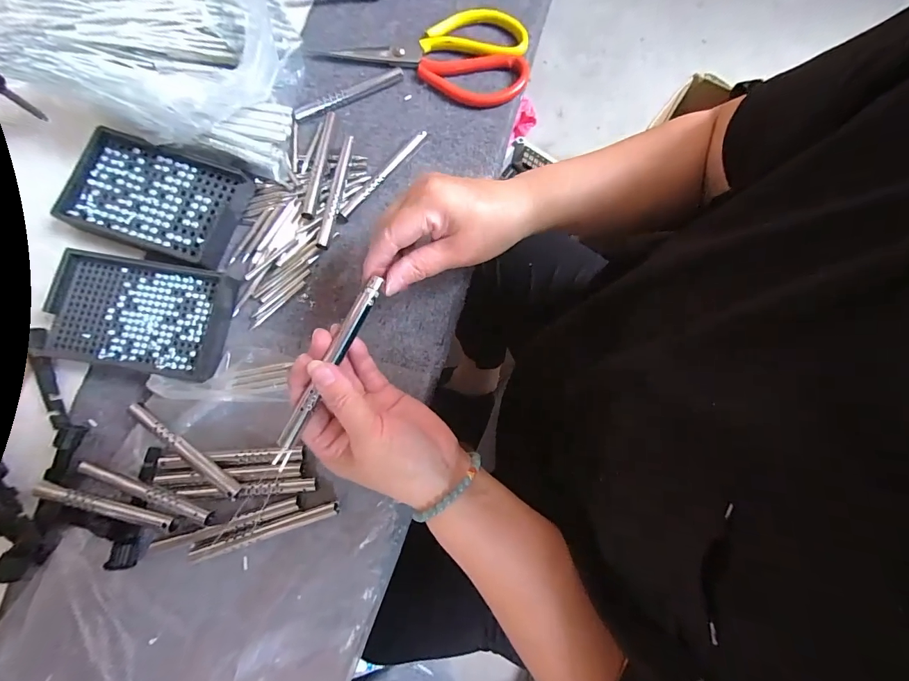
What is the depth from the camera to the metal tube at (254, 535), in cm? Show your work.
Opposite edges: (187, 554), (338, 504)
Real span across the line of sight ≈ 11.9 cm
Apparent span = √((338 - 187)² + (554 - 504)²) = 159 px
Focal length ≈ 390 px
Depth = focal length · real span / apparent span = 390 · 11.9 / 159 = 29.2 cm
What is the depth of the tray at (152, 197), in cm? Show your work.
Opposite edges: (72, 171), (236, 227)
Real span across the line of sight ≈ 14.9 cm
Apparent span = √((236 - 72)² + (227 - 171)²) = 173 px
Depth = focal length · real span / apparent span = 390 · 14.9 / 173 = 33.6 cm
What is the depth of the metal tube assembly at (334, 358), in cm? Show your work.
Opposite edges: (378, 276), (274, 464)
Real span across the line of sight ≈ 13.8 cm
Apparent span = √((378 - 274)² + (464 - 276)²) = 215 px
Depth = focal length · real span / apparent span = 390 · 13.8 / 215 = 25.0 cm
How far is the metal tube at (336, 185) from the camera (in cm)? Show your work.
Opposite edges: (351, 136), (320, 249)
Real span across the line of sight ≈ 10.6 cm
Apparent span = √((351 - 320)² + (249 - 136)²) = 117 px
Depth = focal length · real span / apparent span = 390 · 10.6 / 117 = 35.3 cm
